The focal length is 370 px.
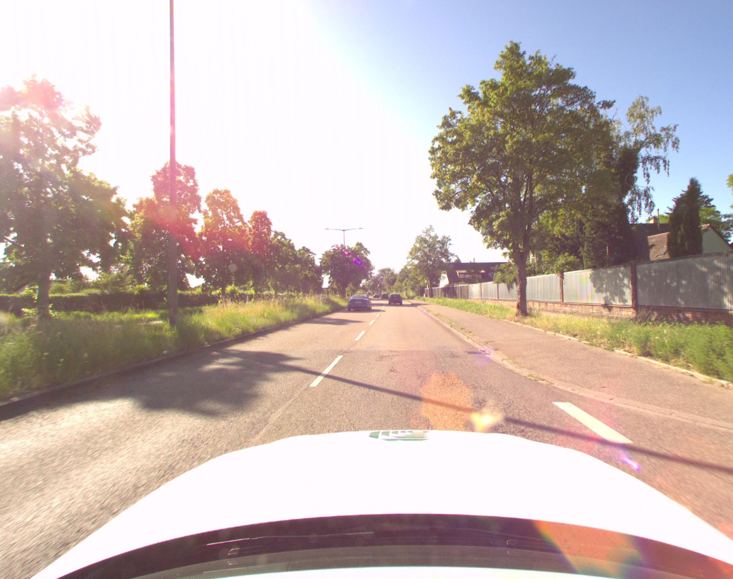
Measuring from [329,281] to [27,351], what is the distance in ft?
148

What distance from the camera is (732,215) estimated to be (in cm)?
3686

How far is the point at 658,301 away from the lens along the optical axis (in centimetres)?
1185

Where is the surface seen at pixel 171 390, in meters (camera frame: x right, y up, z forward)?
(-3.19, -1.65, 6.31)

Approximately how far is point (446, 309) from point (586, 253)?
13.7 metres

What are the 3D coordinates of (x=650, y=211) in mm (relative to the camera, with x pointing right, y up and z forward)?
(19372, 5283, 23569)

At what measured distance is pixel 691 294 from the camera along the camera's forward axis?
34.0ft

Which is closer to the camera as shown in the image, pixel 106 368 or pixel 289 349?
pixel 106 368

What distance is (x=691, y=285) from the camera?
10405 mm

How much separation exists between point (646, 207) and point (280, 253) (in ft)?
162

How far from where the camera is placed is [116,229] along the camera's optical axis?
28033mm

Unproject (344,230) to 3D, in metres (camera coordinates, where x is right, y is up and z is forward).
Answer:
(-3.47, 9.50, 60.54)

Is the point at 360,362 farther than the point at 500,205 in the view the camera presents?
No

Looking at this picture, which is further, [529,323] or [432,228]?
[432,228]

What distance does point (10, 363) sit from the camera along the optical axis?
20.0 ft

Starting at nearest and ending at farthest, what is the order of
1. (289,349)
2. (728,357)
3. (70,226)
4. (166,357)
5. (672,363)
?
(728,357)
(672,363)
(166,357)
(289,349)
(70,226)

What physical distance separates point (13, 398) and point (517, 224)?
1379cm

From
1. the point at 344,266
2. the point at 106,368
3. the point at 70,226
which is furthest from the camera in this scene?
the point at 344,266

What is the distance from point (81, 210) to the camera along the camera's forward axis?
76.2 ft

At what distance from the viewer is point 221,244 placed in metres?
46.3

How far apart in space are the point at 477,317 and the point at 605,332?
10.9 m

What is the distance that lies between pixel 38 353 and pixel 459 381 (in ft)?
23.6

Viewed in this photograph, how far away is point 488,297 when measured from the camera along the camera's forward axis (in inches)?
1379
